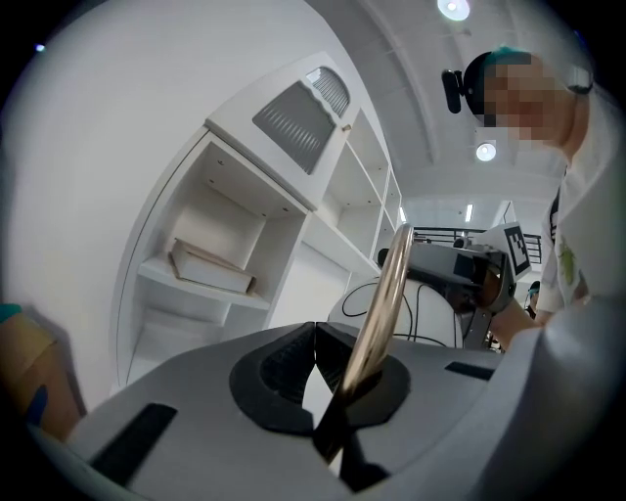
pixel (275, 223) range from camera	17.9 in.
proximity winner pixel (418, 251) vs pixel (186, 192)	Pixel (418, 251).
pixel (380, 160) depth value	30.6 in.
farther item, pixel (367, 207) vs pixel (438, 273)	Pixel (367, 207).
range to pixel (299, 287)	27.0 in.
